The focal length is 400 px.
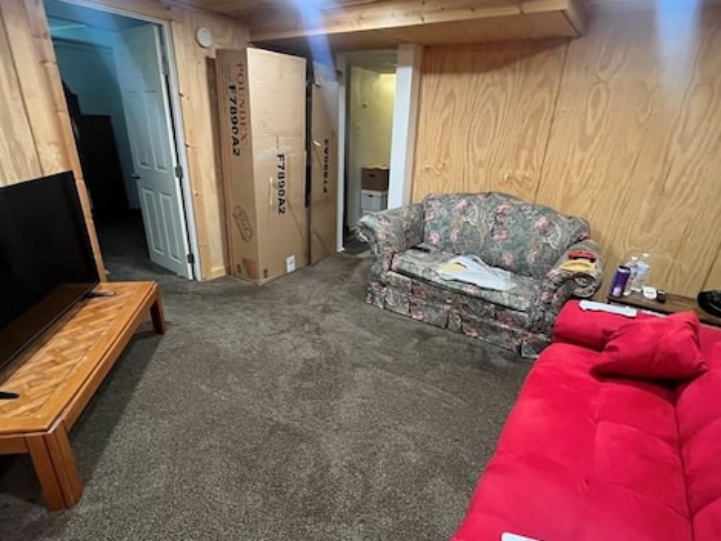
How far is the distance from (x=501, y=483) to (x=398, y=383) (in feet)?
3.85

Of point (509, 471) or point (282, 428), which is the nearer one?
point (509, 471)

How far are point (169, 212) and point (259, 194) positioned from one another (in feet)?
2.82

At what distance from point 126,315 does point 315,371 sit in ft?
3.52

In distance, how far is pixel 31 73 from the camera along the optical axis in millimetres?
2371

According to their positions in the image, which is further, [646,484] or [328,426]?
[328,426]

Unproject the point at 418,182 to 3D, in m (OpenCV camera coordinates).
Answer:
(0.54, -0.80, 3.77)

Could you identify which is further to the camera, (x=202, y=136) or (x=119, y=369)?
(x=202, y=136)

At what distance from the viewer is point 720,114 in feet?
8.31

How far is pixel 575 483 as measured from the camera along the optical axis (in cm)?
115

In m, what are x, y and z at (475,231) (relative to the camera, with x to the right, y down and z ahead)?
(0.92, -0.30, 3.24)

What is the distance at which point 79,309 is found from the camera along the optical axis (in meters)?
2.19

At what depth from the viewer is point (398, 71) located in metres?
3.48

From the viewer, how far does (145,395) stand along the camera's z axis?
2.11 metres

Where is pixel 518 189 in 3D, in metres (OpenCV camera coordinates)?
(1.28, -0.64, 3.30)

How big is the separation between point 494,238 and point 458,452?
5.95 ft

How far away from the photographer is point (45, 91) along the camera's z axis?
244 cm

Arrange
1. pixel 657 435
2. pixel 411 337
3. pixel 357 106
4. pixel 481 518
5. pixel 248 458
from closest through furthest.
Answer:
pixel 481 518, pixel 657 435, pixel 248 458, pixel 411 337, pixel 357 106

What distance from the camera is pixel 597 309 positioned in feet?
6.46

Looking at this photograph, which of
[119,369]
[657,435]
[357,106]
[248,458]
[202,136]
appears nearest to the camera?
[657,435]

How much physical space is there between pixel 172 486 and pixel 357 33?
3065mm

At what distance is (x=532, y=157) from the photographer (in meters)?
3.18

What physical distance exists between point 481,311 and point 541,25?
181 centimetres
